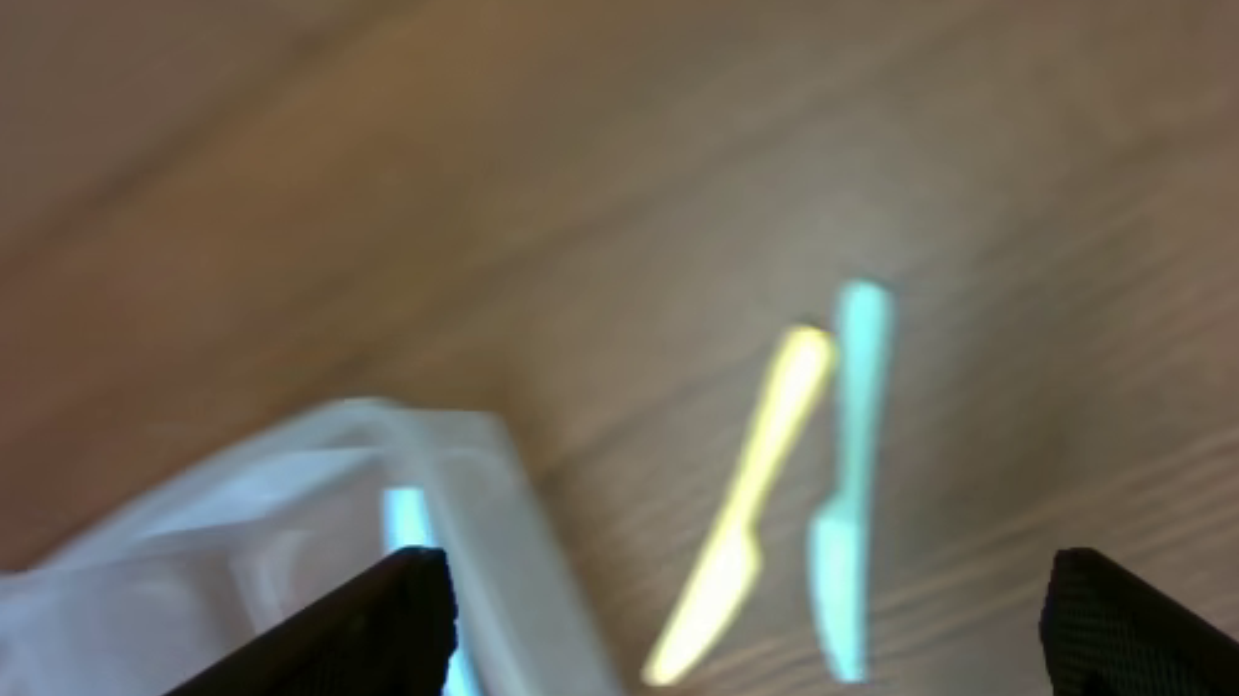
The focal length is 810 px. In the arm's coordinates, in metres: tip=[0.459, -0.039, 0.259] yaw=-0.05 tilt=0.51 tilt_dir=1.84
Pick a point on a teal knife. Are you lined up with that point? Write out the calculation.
Teal knife: pixel (851, 474)
Spot straight below the gripper: (841, 410)
Gap right in the image ≈ 0.005 m
Gap up in the image ≈ -0.028 m
Image right, in the arm's axes = (cos(yaw), sin(yaw)) = (cos(-0.05), sin(-0.05)) = (0.999, -0.050)
Image up, in the arm's axes = (-sin(yaw), cos(yaw)) = (0.050, 0.999)
Move = gap right × image right + gap up × image up = 0.005 × (0.999, -0.050) + (-0.028) × (0.050, 0.999) = (0.004, -0.028) m
Goal = tip + move = (0.459, -0.039) + (0.004, -0.028) = (0.463, -0.067) m
Length of the move = √(0.004² + (-0.028)²) = 0.028 m
Lined up (within 0.02 m)? 0.028 ≥ 0.02, so no
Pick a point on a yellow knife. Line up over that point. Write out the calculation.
Yellow knife: pixel (747, 506)
Spot straight below the gripper: (841, 410)
Gap right in the image ≈ -0.042 m
Gap up in the image ≈ -0.044 m
Image right, in the arm's axes = (cos(yaw), sin(yaw)) = (cos(-0.05), sin(-0.05)) = (0.999, -0.050)
Image up, in the arm's axes = (-sin(yaw), cos(yaw)) = (0.050, 0.999)
Move = gap right × image right + gap up × image up = -0.042 × (0.999, -0.050) + (-0.044) × (0.050, 0.999) = (-0.044, -0.042) m
Goal = tip + move = (0.459, -0.039) + (-0.044, -0.042) = (0.415, -0.081) m
Length of the move = √((-0.044)² + (-0.042)²) = 0.061 m
Lined up already (within 0.02 m)? 0.061 ≥ 0.02, so no
